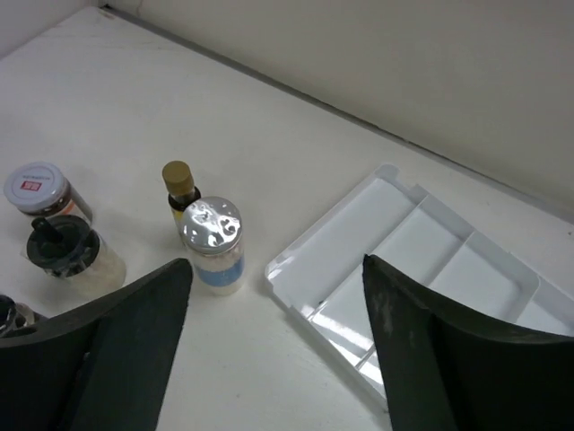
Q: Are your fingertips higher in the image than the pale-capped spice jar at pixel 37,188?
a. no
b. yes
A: a
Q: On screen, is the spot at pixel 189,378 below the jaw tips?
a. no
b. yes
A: b
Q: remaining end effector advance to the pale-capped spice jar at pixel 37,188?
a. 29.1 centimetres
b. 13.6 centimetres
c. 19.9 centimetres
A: c
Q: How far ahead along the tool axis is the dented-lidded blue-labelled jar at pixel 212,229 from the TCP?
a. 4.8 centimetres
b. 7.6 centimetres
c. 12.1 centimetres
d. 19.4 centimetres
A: c
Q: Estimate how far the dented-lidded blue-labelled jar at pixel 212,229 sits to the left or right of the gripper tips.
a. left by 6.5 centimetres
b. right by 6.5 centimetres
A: a
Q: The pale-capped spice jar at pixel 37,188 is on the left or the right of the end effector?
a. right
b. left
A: b
